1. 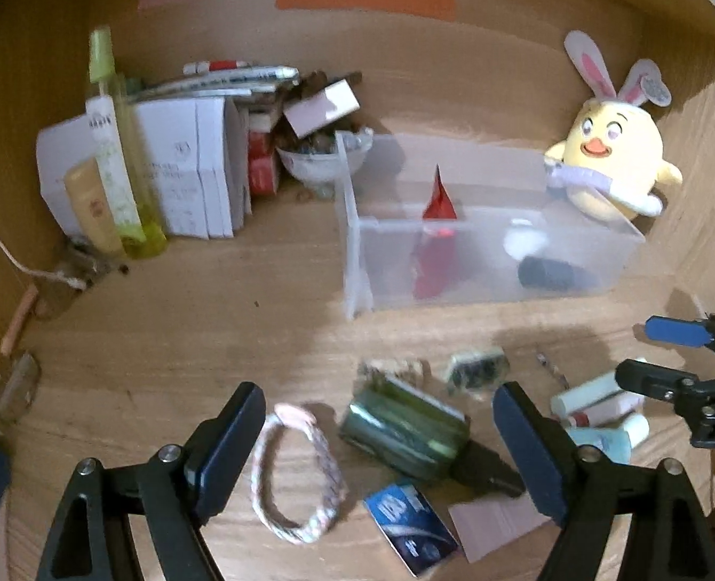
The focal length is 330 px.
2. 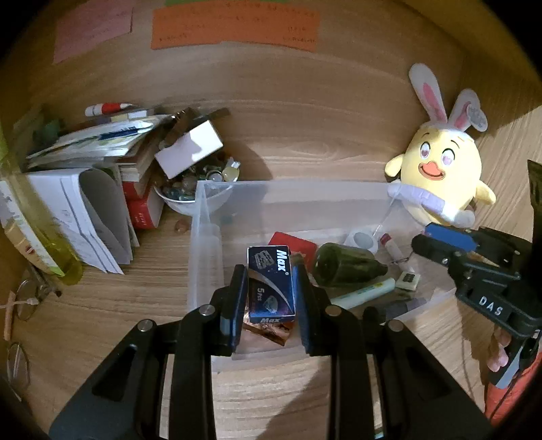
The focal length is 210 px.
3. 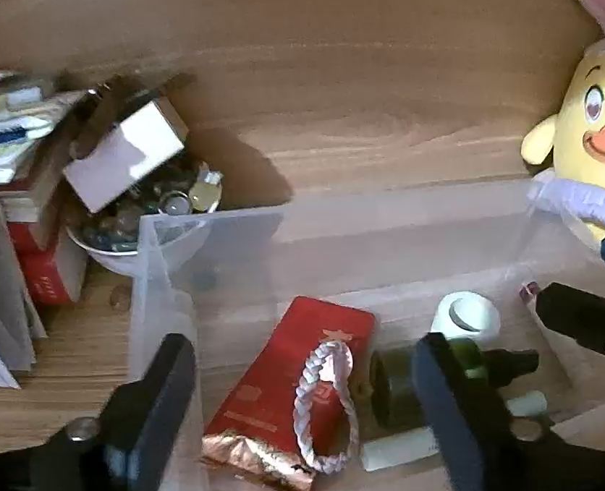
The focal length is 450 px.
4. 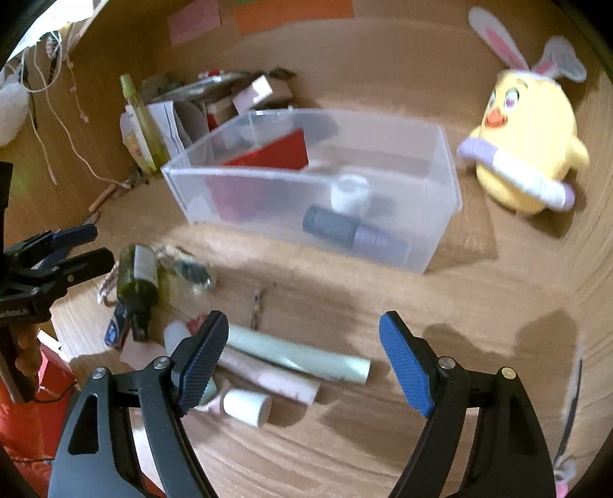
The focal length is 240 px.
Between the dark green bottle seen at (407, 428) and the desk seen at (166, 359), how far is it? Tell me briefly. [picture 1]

Straight line: 165 millimeters.

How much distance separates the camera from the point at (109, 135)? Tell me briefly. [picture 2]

Roughly 138 millimeters from the viewpoint.

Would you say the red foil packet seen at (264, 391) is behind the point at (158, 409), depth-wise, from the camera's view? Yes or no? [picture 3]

Yes

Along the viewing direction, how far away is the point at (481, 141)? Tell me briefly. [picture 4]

Looks like 171 millimeters.

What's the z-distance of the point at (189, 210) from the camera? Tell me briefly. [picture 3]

Roughly 270 millimeters from the viewpoint.

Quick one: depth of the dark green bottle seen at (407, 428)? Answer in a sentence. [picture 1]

It's about 130 millimeters away.

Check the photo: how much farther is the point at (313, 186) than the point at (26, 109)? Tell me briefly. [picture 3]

Around 165 millimeters, I think.

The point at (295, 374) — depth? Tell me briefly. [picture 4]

Roughly 128 millimeters.

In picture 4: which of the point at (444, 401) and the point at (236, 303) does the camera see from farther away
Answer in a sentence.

The point at (236, 303) is the farther one.

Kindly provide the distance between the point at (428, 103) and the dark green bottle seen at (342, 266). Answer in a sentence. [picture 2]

They're about 317 millimeters apart.

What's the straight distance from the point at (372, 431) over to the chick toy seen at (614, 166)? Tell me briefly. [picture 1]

About 401 millimeters apart.

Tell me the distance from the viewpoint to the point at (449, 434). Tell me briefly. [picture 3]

Around 85 millimeters.

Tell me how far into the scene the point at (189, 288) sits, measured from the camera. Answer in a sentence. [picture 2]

It's roughly 115 millimeters from the lens.

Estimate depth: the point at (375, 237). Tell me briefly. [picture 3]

Approximately 267 millimeters.

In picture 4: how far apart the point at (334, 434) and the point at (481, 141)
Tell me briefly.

Around 284 millimeters.

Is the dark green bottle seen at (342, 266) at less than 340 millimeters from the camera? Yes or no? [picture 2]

Yes

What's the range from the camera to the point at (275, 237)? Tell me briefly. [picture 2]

246 millimeters from the camera.

